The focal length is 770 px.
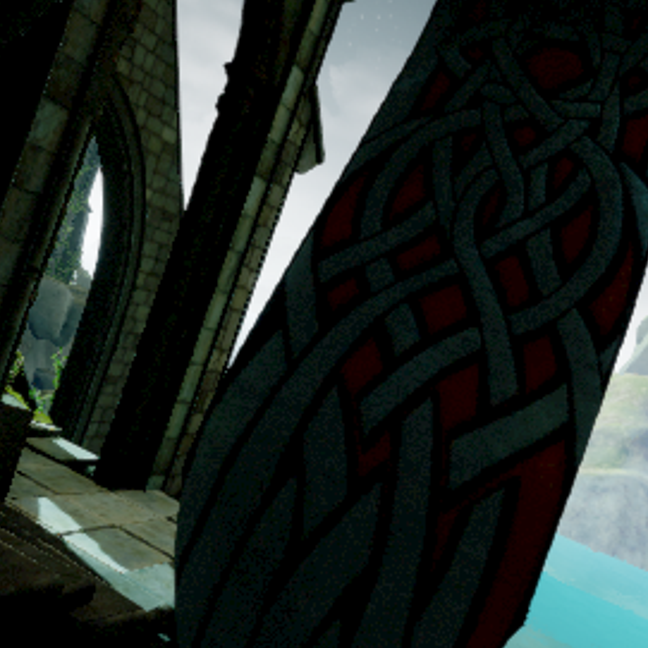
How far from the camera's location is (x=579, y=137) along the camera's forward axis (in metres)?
3.93

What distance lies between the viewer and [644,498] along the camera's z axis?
159ft

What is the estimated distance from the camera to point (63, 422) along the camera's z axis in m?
14.1

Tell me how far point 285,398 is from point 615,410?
7027 cm

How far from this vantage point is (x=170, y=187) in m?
14.3

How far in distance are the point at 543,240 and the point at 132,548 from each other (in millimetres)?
5391

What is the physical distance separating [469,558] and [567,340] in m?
1.06

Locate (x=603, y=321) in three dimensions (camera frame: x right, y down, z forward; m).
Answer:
(1.26, -0.02, 3.45)

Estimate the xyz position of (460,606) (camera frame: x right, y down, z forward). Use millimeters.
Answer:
(534, 1101, 3033)

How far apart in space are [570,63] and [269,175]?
5.92 meters

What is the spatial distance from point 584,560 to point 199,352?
4147 cm

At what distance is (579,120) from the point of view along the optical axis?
3.98 meters

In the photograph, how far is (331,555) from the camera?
3213 millimetres

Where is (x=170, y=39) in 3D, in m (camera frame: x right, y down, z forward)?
(-2.64, -4.94, 13.08)

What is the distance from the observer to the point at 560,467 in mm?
3211

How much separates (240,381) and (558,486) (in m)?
1.47

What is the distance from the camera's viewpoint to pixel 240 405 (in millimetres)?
3558

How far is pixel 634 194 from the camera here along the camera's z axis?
371 cm
